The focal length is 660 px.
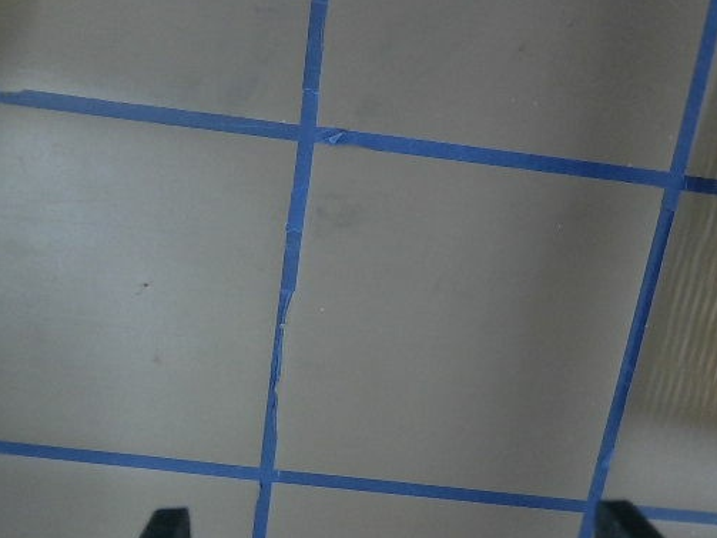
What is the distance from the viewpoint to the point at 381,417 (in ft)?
1.519

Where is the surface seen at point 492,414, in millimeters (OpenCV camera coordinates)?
(94, 103, 466)

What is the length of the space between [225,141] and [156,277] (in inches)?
3.97

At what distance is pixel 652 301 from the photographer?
1.476 feet

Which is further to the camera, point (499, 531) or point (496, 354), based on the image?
point (499, 531)

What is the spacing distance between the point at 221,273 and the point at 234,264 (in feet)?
0.034

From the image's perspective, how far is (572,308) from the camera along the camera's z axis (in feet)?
1.473

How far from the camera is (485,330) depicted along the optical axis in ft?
1.477

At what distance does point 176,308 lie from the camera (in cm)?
43.7

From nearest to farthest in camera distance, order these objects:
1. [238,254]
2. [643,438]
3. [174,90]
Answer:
[174,90]
[238,254]
[643,438]

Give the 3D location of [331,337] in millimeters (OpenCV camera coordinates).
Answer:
(-18, 47, 447)

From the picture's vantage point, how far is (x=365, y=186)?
42.2cm

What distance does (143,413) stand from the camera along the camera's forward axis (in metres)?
0.454

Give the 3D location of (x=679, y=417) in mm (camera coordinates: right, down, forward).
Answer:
(228, 106, 472)

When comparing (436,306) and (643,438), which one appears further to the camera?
(643,438)

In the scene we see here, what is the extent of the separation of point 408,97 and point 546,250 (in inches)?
5.33

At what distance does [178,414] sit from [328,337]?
0.119 m

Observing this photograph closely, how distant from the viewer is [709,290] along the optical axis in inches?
17.70

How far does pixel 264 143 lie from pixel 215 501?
0.258m

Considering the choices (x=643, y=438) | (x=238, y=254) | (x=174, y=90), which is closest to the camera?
(x=174, y=90)

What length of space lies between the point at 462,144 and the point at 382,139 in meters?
0.051

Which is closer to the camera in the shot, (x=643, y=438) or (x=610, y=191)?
(x=610, y=191)

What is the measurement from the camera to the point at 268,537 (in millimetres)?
483
